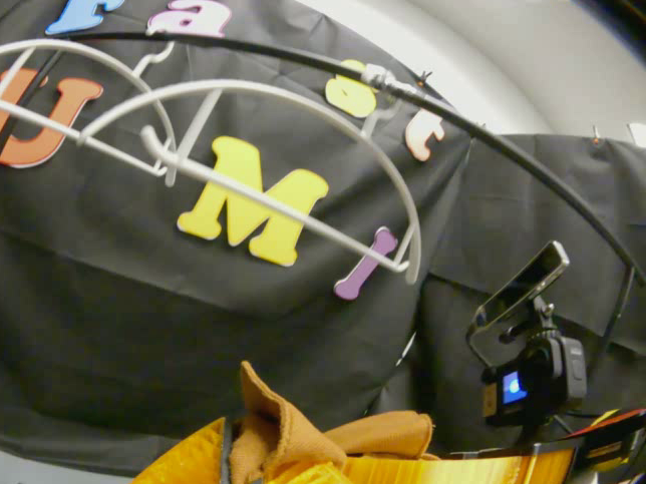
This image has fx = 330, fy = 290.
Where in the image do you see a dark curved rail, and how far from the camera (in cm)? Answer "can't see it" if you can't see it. [506, 147], 26 cm
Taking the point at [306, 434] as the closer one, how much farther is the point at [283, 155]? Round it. About 68 cm further away.
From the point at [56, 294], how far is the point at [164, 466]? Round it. approx 70 cm
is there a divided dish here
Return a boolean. False
